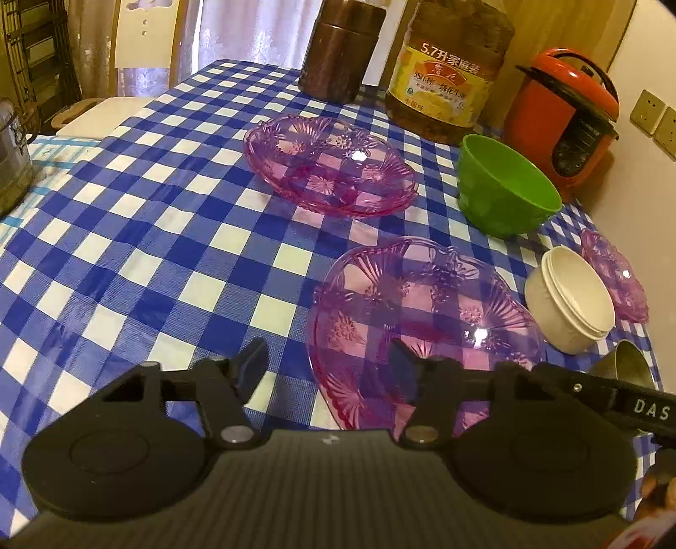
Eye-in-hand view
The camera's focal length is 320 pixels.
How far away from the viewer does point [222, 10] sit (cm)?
around 103.5 centimeters
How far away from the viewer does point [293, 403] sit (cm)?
around 18.0 centimeters
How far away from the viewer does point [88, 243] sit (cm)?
around 20.6 centimeters
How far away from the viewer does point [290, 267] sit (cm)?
around 24.8 centimeters
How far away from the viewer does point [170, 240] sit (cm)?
around 23.3 centimeters
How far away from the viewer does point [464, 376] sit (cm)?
around 8.7 centimeters
